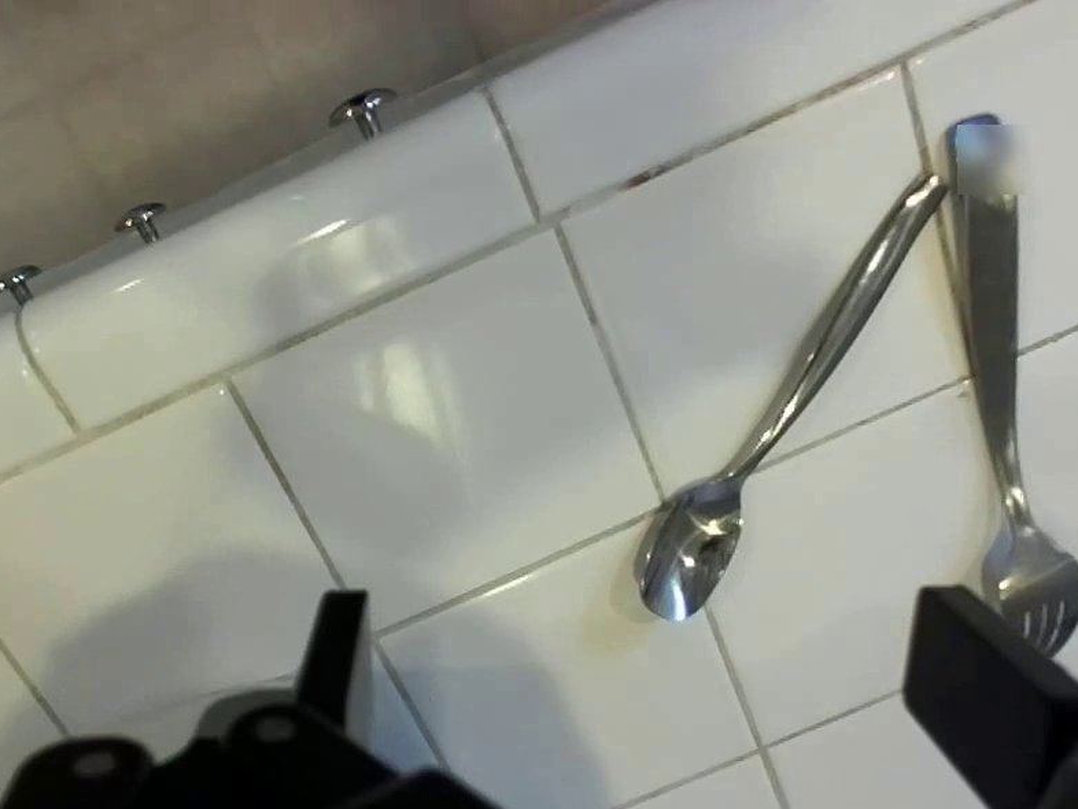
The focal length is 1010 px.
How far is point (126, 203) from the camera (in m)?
1.226
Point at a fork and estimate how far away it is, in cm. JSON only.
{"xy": [1033, 577], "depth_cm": 35.9}
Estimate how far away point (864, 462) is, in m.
0.348
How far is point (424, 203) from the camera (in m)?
0.301
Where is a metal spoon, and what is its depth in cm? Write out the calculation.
Pixel: (691, 539)
Opposite edges: (652, 610), (873, 232)
Size in the image = sqrt((873 - 652)^2 + (610 - 232)^2) = 438 px
True size ≈ 14.3 cm
Depth = focal length * true size / size in the image = 1010 * 14.3 / 438 = 33.0 cm
